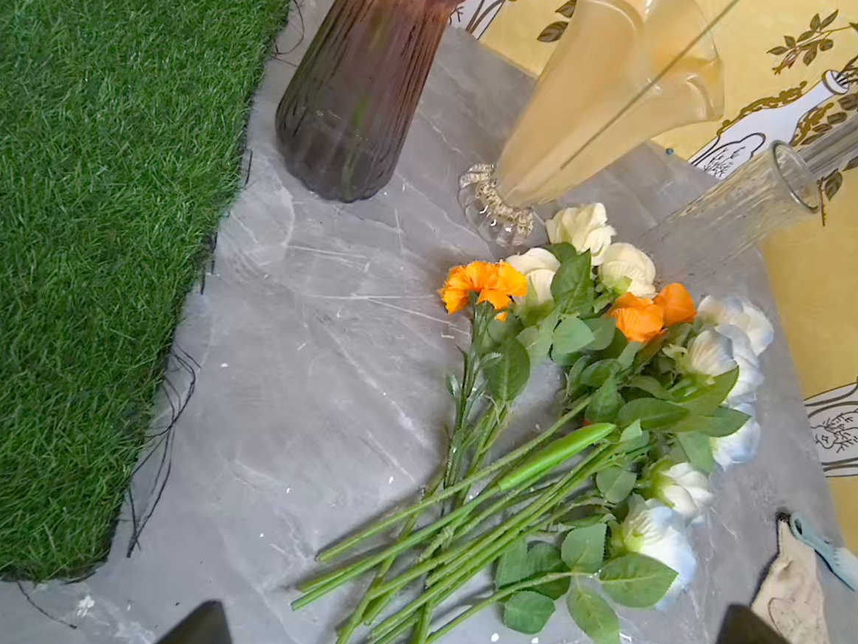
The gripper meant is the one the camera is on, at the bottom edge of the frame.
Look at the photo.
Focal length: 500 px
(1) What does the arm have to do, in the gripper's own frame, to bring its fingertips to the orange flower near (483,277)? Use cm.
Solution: right: 1.7 centimetres; down: 5.2 centimetres; forward: 34.2 centimetres
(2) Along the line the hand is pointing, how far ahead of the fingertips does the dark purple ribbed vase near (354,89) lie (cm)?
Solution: ~31.9 centimetres
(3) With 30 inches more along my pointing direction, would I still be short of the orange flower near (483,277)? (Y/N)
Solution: N
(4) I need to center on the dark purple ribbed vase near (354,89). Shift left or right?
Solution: left
